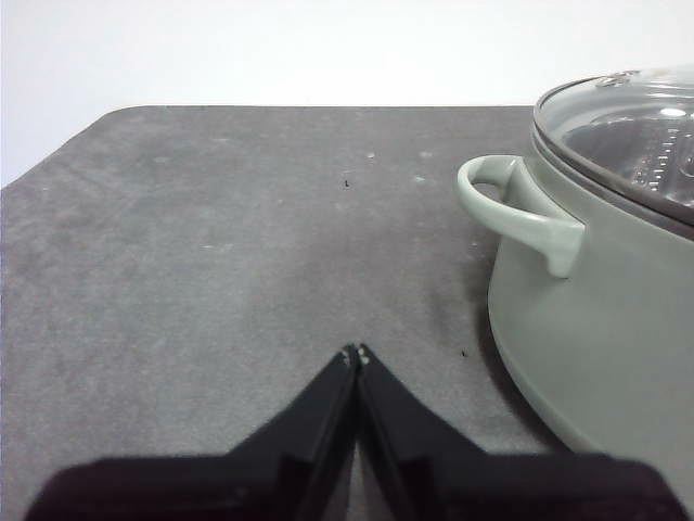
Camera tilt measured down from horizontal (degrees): 33 deg
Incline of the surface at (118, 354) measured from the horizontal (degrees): 0 deg
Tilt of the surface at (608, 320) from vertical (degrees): 4 deg
